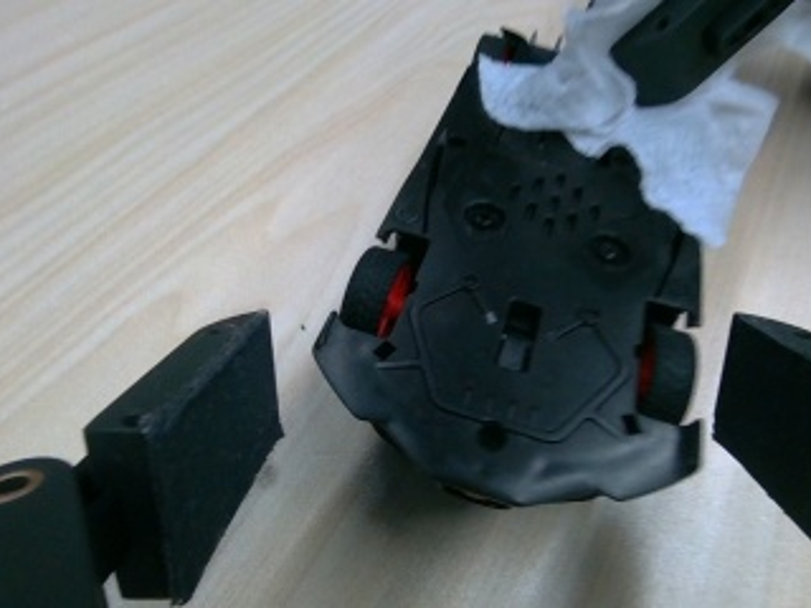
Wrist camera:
narrower than 0.02 metres, the toy car seen at (503,348)? Reply YES or NO.
NO
